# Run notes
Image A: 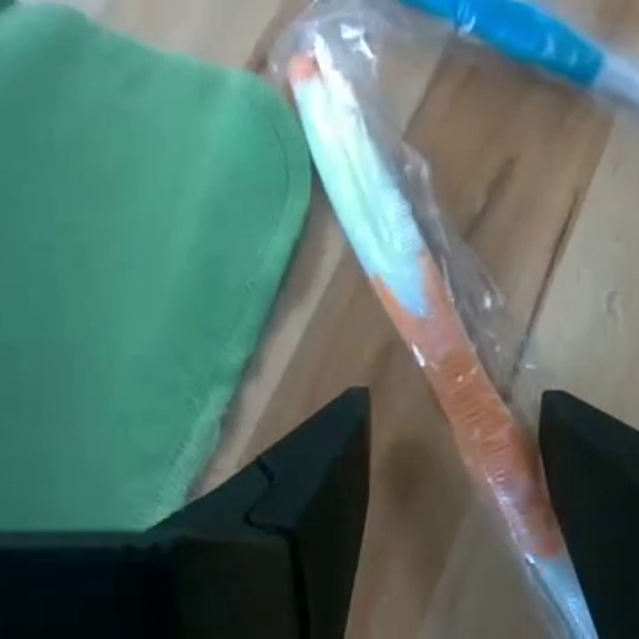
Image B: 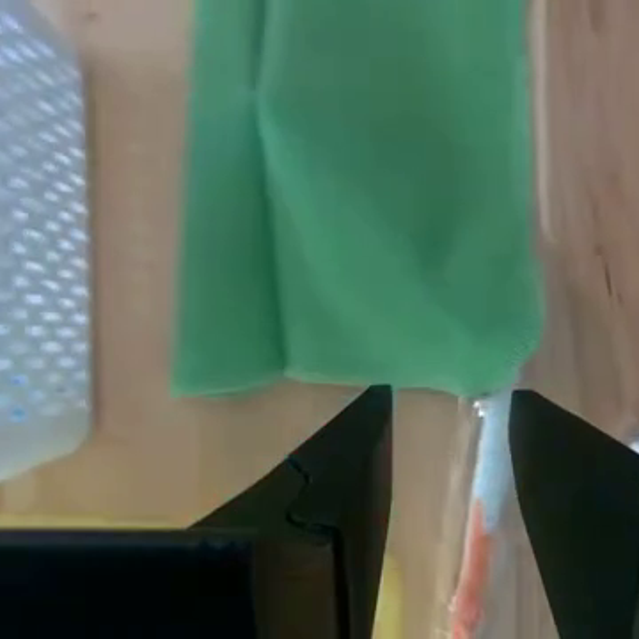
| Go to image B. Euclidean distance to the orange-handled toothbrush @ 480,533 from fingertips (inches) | 4.5 |
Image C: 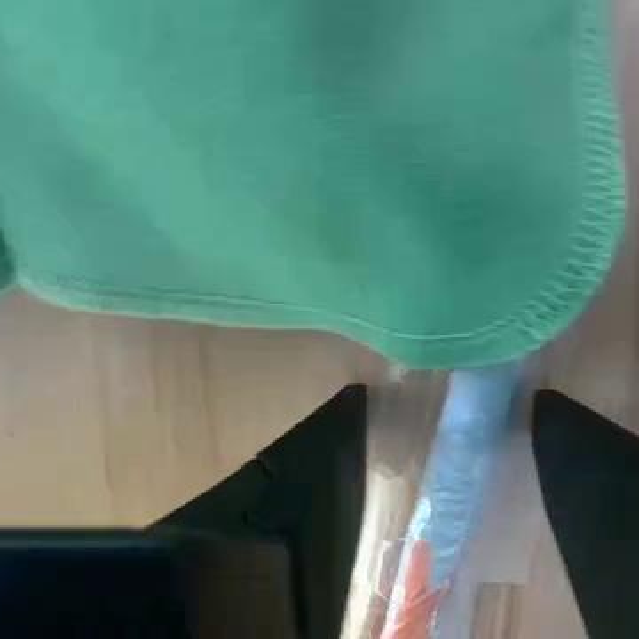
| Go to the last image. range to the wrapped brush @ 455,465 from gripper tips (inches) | 0.3 |
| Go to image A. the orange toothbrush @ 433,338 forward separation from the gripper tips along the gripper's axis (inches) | 0.6 |
